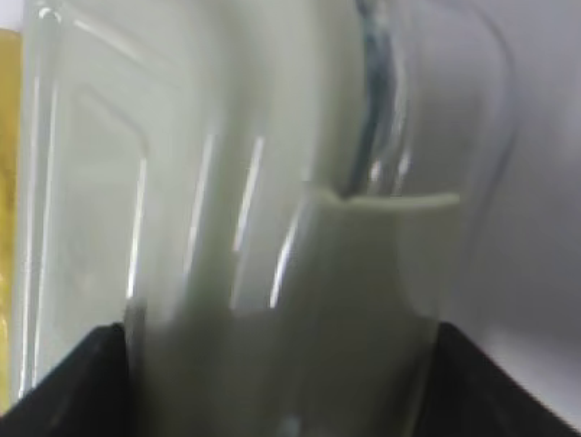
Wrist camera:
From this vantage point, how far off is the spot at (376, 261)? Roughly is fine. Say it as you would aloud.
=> Nine centimetres
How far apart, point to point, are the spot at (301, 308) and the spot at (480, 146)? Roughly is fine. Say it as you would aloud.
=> Seven centimetres
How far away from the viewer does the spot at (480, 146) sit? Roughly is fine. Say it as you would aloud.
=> Fourteen centimetres
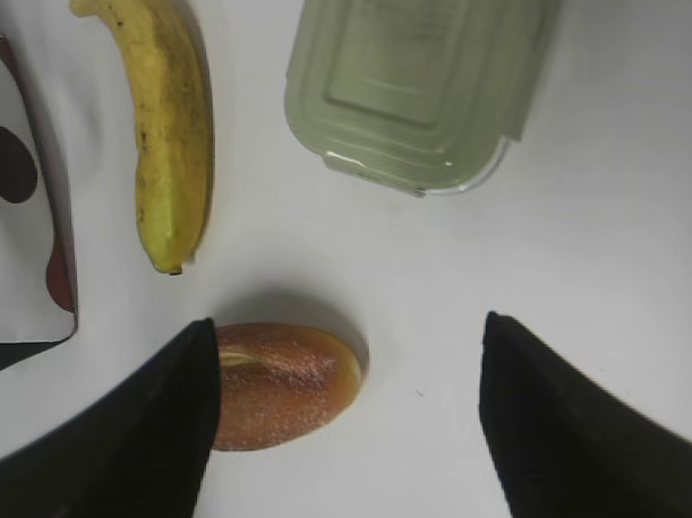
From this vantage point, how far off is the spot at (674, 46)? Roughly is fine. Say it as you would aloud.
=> Twenty-four centimetres
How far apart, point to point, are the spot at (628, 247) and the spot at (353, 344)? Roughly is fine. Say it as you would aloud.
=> Fifteen centimetres
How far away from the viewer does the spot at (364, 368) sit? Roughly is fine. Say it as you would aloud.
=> Thirty-two centimetres
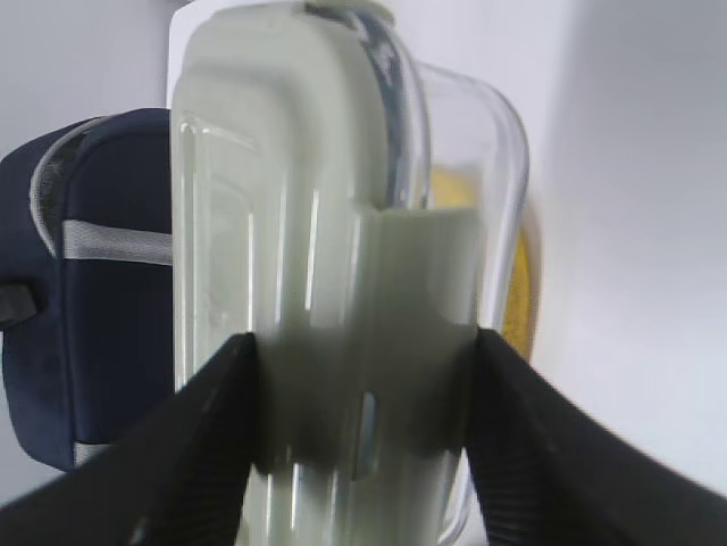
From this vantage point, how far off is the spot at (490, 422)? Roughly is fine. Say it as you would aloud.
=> Ten centimetres
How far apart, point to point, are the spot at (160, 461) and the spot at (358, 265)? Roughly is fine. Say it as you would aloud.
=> Four centimetres
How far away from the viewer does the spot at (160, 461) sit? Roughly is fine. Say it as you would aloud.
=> Seven centimetres
